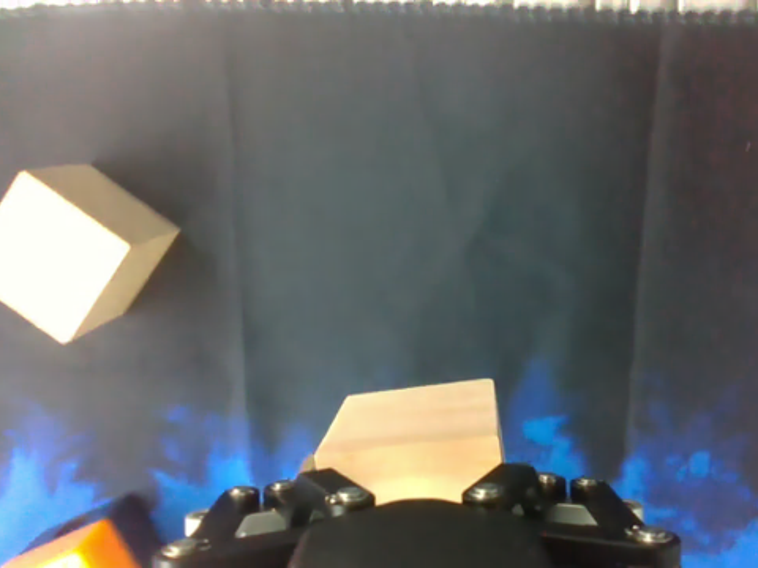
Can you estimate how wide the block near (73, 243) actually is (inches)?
I'd put it at 3 inches.

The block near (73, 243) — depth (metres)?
It's roughly 0.33 metres from the lens.

